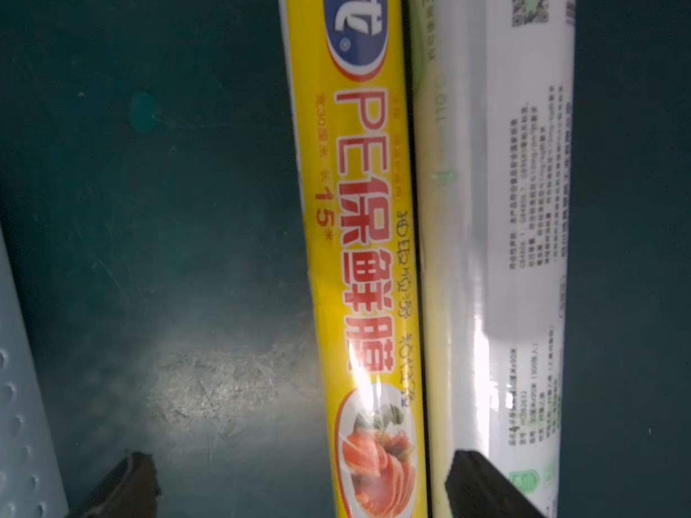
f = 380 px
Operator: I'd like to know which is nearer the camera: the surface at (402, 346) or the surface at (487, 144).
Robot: I'd say the surface at (487, 144).
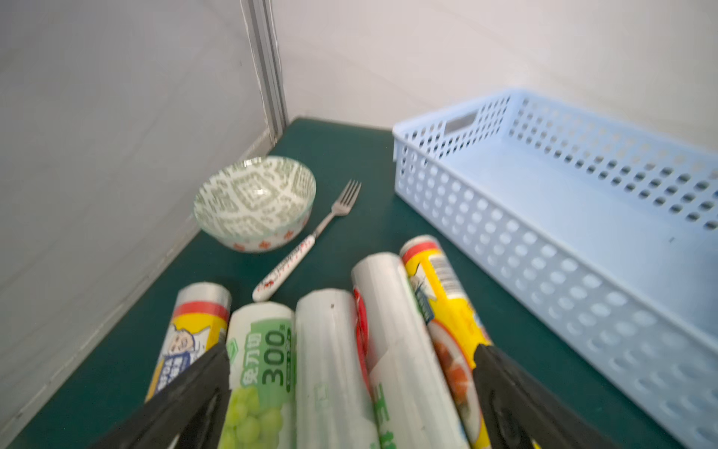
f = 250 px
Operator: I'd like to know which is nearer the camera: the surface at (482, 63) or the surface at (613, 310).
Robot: I'd say the surface at (613, 310).
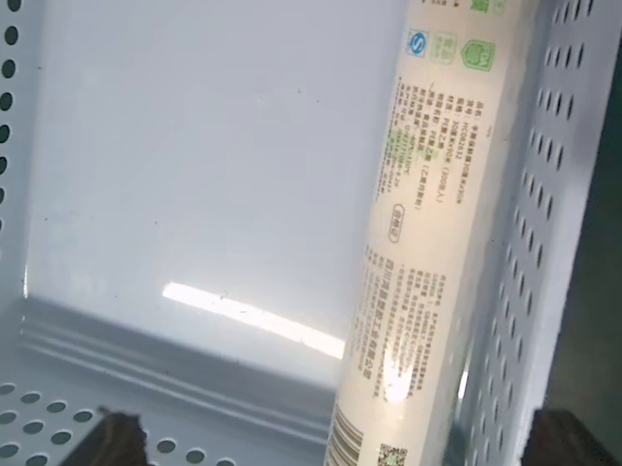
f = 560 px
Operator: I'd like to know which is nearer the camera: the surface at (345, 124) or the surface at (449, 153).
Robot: I'd say the surface at (449, 153).
